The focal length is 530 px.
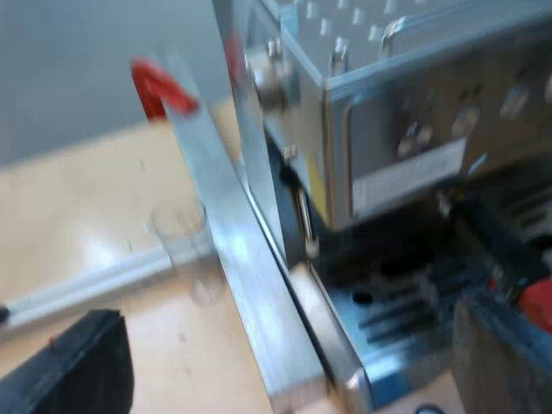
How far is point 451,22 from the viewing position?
0.833 ft

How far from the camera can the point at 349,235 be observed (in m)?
0.502

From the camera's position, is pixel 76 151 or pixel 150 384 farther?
pixel 76 151

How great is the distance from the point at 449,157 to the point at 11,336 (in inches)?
18.93

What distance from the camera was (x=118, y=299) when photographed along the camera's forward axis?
1.876ft

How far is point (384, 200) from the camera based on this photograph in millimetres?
310

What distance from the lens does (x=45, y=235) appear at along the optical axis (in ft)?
2.121

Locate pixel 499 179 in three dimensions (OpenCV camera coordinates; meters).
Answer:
(0.225, -0.027, 0.537)

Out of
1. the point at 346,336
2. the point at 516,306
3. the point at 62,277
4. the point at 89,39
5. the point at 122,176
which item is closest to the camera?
the point at 516,306

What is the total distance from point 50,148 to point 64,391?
884 millimetres

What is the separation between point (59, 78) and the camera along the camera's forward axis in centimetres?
88.0

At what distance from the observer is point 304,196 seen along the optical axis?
433 mm

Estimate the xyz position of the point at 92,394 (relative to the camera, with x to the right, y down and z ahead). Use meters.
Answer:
(-0.033, 0.034, 0.096)

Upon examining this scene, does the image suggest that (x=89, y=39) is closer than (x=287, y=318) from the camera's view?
No

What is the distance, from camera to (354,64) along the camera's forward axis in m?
0.244

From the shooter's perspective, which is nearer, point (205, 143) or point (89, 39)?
point (205, 143)

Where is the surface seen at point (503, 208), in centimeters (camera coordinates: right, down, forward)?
(22.1, 0.2, 51.6)

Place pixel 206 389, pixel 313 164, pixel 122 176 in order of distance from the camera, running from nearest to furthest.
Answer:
pixel 313 164, pixel 206 389, pixel 122 176

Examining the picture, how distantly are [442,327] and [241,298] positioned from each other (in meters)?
0.181

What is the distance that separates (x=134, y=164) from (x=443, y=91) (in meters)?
0.520

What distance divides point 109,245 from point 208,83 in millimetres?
356

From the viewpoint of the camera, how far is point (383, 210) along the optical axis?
12.45 inches

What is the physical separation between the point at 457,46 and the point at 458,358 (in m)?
0.173
